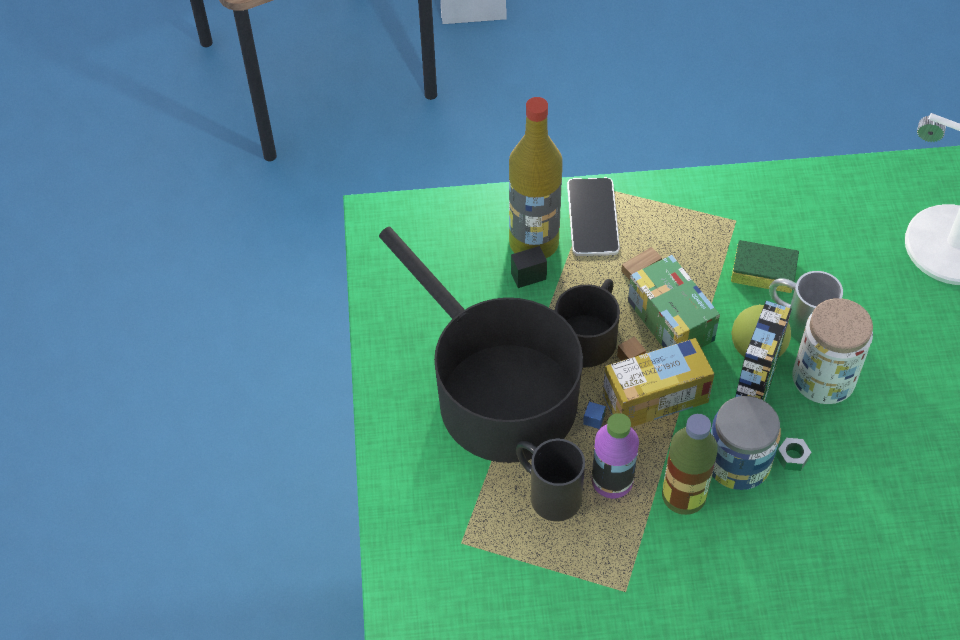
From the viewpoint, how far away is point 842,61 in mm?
3270

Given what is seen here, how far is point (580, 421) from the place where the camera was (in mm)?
2062

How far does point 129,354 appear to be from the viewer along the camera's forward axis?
112.68 inches

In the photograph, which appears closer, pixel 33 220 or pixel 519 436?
pixel 519 436

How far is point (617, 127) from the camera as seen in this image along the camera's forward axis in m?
3.17

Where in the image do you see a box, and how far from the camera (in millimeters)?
(763, 351), 1905 millimeters

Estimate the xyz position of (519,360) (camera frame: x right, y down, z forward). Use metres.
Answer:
(0.057, 0.058, 2.116)

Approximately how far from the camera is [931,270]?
7.160 ft

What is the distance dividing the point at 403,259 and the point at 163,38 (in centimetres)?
152.5

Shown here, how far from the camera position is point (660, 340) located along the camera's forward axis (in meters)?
2.12

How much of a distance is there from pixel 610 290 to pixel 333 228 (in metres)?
1.02

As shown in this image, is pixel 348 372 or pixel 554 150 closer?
pixel 554 150

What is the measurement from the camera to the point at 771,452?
1929 mm

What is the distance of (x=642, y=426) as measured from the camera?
2056 millimetres

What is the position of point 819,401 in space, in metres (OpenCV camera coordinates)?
(0.474, 0.114, 2.062)

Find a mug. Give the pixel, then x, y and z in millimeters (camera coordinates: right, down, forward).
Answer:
(806, 297), at (473, -33, 2140)

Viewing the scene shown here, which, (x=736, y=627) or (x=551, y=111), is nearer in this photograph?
(x=736, y=627)

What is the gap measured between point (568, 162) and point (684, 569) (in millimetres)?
1359

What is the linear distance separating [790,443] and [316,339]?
1.14 metres
